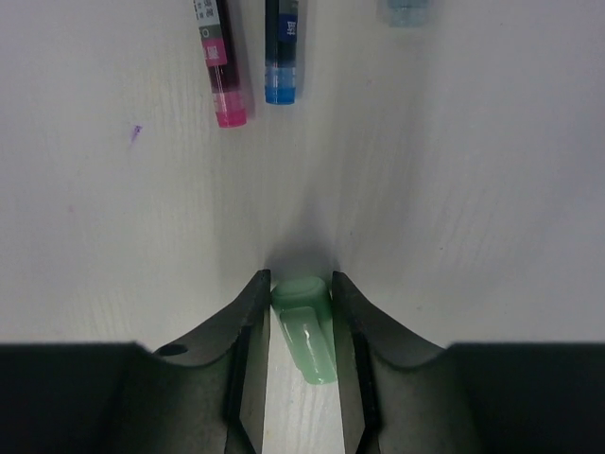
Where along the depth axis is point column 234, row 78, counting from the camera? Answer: Around 4 inches
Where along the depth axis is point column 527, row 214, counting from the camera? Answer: Around 5 inches
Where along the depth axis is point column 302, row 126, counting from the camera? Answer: Around 5 inches
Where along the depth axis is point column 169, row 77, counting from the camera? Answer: Around 5 inches
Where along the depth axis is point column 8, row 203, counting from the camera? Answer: Around 6 inches
